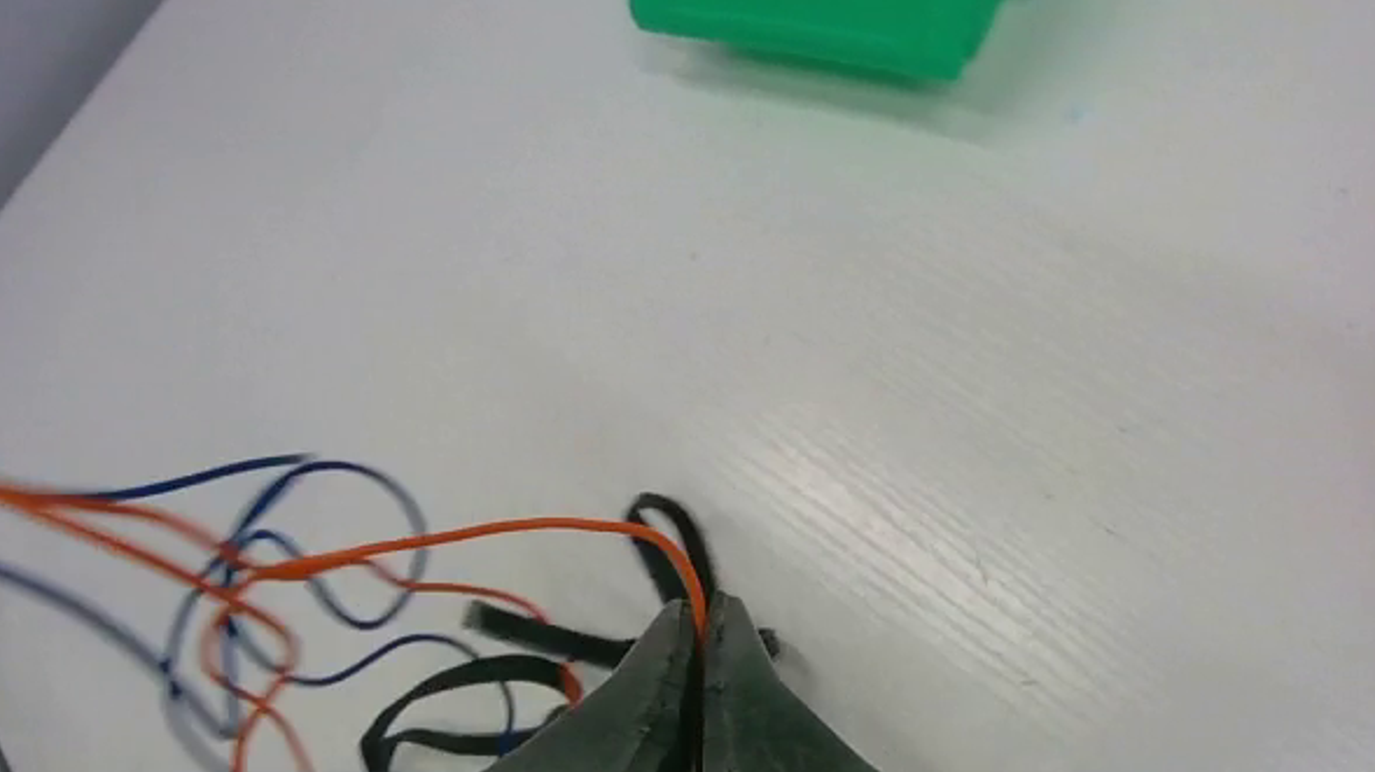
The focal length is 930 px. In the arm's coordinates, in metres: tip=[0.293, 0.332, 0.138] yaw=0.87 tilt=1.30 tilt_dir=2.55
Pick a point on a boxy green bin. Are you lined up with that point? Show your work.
Boxy green bin: pixel (881, 3)
Where the gripper would land if lowered vertically: (867, 725)
Gap right in the picture ≈ 0.029 m
Gap up in the picture ≈ 0.192 m
Picture right, in the arm's axes = (cos(yaw), sin(yaw)) = (cos(0.87), sin(0.87)) = (0.645, 0.764)
Picture up, in the arm's axes = (-sin(yaw), cos(yaw)) = (-0.764, 0.645)
Move = gap right · picture right + gap up · picture up = 0.029 · (0.645, 0.764) + 0.192 · (-0.764, 0.645) = (-0.128, 0.146) m
Target = tip + move = (0.293, 0.332) + (-0.128, 0.146) = (0.165, 0.478) m
Distance to move = √((-0.128)² + 0.146²) = 0.194 m
Lined up (within 0.02 m)? 0.194 ≥ 0.02, so no
